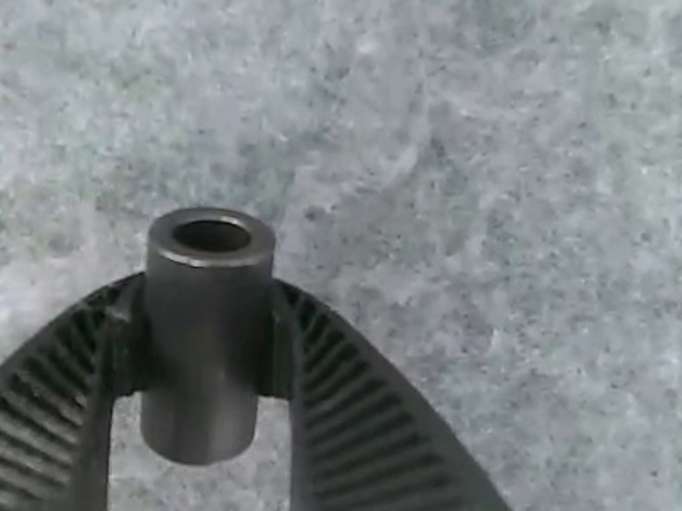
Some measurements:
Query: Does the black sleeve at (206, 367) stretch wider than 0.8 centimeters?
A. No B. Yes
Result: B. Yes
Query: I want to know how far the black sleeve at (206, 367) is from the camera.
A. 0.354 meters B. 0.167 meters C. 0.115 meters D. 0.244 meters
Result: C. 0.115 meters
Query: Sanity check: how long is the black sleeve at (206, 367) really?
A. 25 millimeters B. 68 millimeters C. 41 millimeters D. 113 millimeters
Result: C. 41 millimeters
